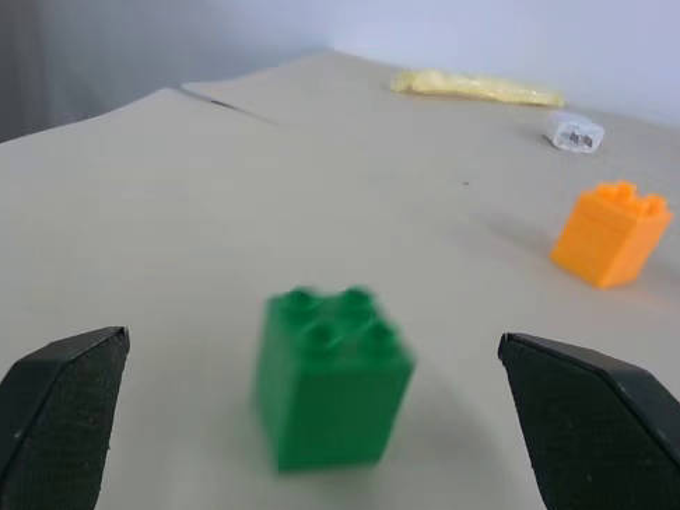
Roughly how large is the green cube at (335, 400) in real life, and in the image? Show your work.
Actual size ≈ 4.3 cm
Opposite edges: (335, 293), (335, 467)
Size in pixels = 467 - 293 = 174 px
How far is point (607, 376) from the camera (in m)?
0.073
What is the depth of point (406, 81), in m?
0.590
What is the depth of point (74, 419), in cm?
7.5
